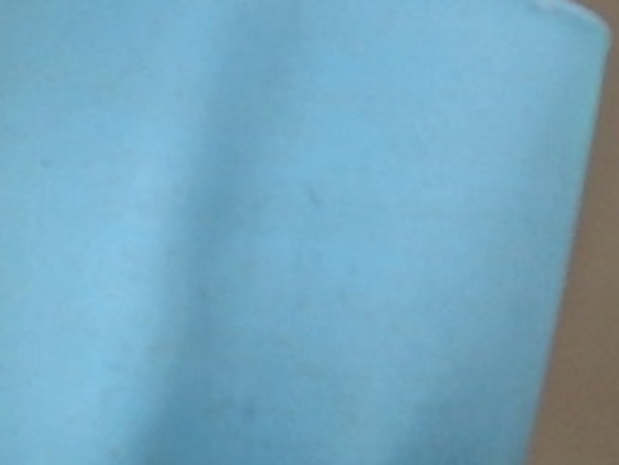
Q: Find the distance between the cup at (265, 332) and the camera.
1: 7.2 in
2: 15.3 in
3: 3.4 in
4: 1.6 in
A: 3
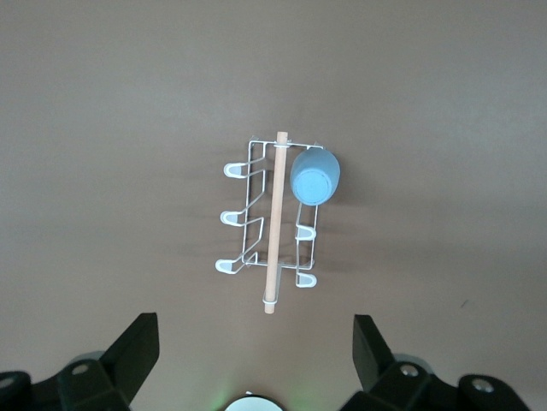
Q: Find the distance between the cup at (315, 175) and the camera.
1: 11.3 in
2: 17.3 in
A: 2
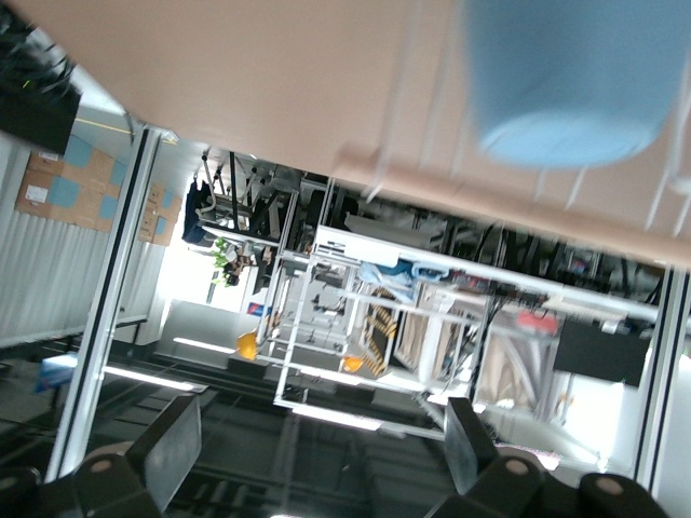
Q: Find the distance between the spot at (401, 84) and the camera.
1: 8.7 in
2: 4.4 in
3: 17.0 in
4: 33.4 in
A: 3
